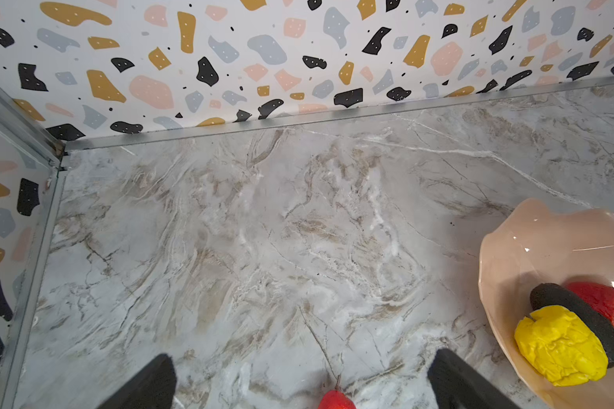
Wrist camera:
For the next grasp on the yellow lemon-like fruit, shift left or shift right? Answer in a sentence.
Horizontally, the yellow lemon-like fruit is offset from the gripper to the right.
How far ahead of the fingertips, along the approach axis, is the yellow lemon-like fruit? Answer in a sentence.
The axial distance from the jaws to the yellow lemon-like fruit is 0.114 meters.
how far forward along the approach axis is the avocado relative to the finger tips
Answer in a sentence.
In the pointing direction, the distance still to close between the jaws and the avocado is 0.179 meters.
Should the end effector go left or right so it's aligned with the avocado? Answer in a sentence.
The side of the gripper that the avocado is on is the right.
